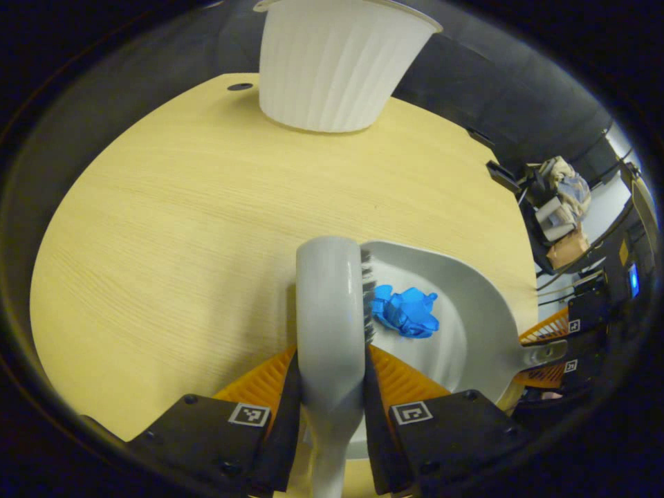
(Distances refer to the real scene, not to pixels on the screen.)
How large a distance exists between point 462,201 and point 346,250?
0.745 ft

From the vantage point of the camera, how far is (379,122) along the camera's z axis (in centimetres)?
31.6

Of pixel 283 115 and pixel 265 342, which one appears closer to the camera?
pixel 265 342

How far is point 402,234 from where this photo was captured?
21.1 cm

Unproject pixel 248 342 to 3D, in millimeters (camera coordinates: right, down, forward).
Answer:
(-61, 77, 141)

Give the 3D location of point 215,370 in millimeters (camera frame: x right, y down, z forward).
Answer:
(-86, 102, 124)

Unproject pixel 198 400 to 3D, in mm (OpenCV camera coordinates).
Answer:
(-55, 71, 58)

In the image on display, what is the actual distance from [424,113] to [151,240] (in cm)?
57.7

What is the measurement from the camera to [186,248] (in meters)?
0.162

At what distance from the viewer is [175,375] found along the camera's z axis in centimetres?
11.2

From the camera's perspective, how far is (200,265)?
0.159 metres

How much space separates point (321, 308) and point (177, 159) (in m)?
0.264

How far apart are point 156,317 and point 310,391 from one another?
0.451 feet

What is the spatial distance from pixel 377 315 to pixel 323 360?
76 millimetres

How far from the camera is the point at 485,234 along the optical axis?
240 mm

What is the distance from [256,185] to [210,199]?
50 mm

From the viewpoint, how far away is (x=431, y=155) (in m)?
0.296

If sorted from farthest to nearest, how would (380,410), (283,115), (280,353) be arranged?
(283,115), (280,353), (380,410)

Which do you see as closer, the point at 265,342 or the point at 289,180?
the point at 265,342

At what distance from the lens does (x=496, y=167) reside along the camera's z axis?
33.2 centimetres

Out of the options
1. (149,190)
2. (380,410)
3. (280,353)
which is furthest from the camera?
(149,190)

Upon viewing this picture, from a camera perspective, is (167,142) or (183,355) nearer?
(183,355)

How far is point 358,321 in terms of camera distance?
0.373ft
